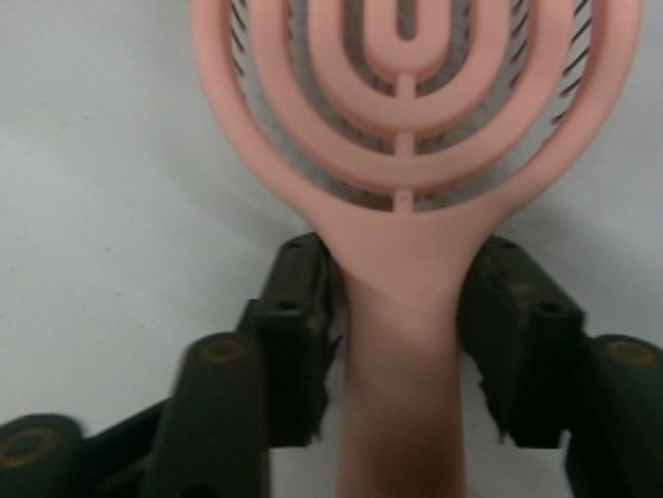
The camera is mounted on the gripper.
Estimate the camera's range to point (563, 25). ~7.9 centimeters
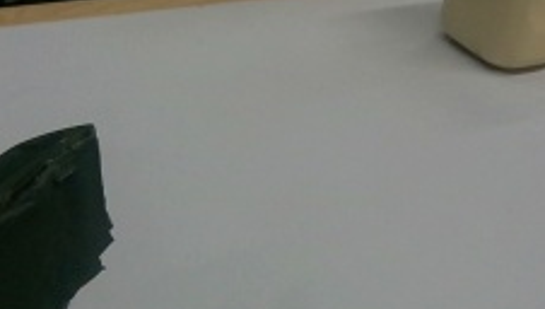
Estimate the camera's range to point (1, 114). ~29.7 centimeters
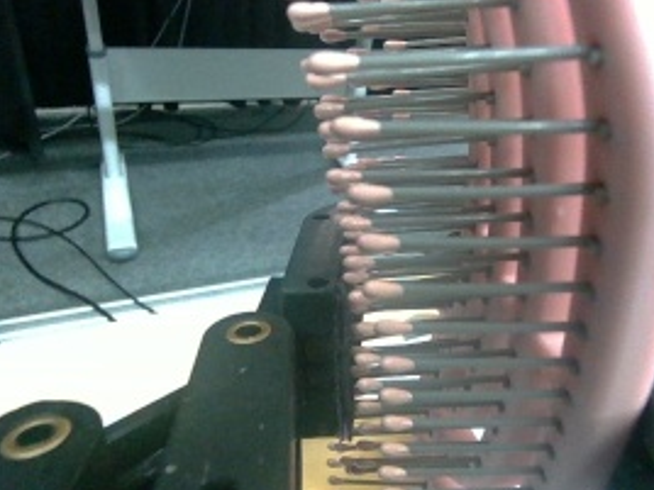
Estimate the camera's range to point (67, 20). ~161.5 centimeters
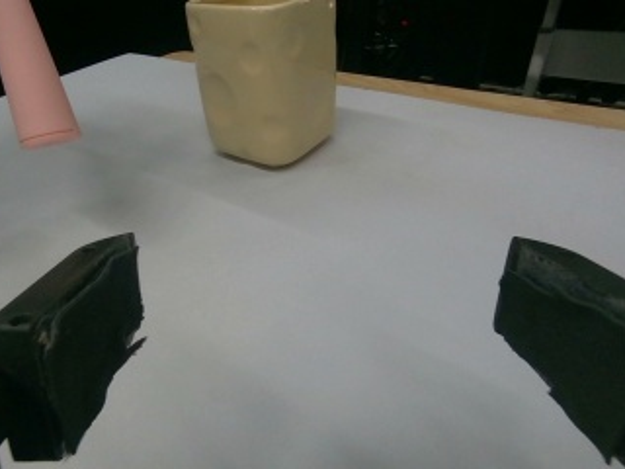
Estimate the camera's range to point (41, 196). ~30.1 centimeters
